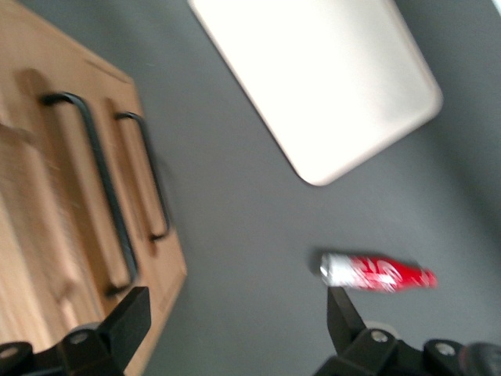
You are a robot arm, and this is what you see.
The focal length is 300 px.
Q: Is the red bottle at (373, 273) wider than what fits between fingers that open to 1 in?
A: yep
Q: Versus the handle at (49, 99), is the red bottle at (373, 273) further right or further left in the image?
A: right
Q: In this wrist-camera image, is the red bottle at (373, 273) closer to the camera than the handle at (49, 99) or farther from it?
A: farther
